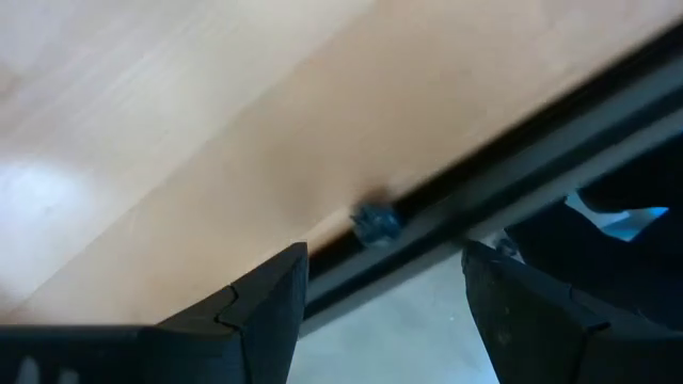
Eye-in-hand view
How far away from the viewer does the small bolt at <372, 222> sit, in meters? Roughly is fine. around 0.12 m
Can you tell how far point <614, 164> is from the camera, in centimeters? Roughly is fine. around 10 cm
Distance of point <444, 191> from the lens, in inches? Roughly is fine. around 4 in
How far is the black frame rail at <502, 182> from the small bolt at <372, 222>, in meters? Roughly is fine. around 0.04 m
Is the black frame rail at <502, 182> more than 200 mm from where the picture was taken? nope
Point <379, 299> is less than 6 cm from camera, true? nope
